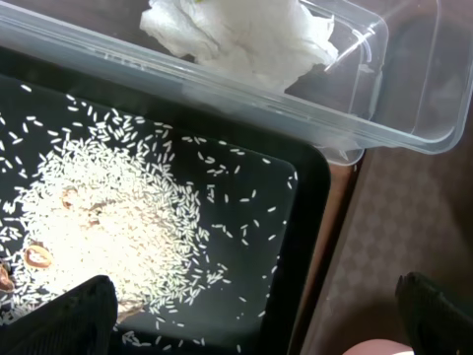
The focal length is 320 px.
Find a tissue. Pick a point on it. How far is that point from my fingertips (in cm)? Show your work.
Where the fingertips would meet: pixel (251, 291), depth: about 9.5 cm
Tissue: pixel (257, 39), depth: about 23.5 cm
Ahead = object depth - fingertip depth = 23.5 - 9.5 = 14.0 cm
Right of the fingertips: about 0.3 cm
Down from the fingertips: about -13.6 cm
Straight-line distance = sqrt(ahead^2 + right^2 + down^2) = sqrt(14.0^2 + 0.3^2 + (-13.6)^2) = 19.5 cm
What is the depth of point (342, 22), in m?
0.278
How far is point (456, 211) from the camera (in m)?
0.305
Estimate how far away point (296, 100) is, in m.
0.162
